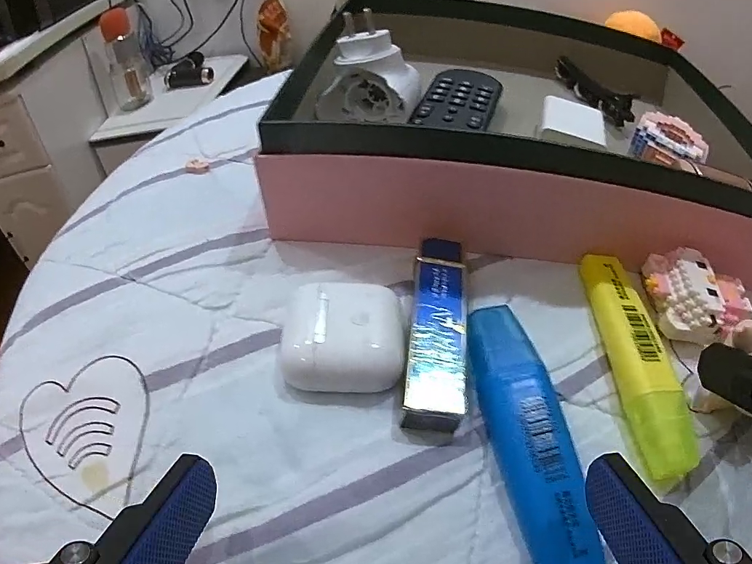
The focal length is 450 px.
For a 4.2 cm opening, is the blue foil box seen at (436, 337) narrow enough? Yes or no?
Yes
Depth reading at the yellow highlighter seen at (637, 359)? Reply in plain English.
It's 14.9 cm away.
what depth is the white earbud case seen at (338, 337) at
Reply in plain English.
That's 14.7 cm.
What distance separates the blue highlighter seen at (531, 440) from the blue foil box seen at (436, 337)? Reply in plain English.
Around 4.7 cm, point to point.
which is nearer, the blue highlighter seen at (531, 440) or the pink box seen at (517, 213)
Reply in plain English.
the blue highlighter
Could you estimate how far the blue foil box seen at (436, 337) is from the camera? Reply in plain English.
It's about 15.2 cm away.
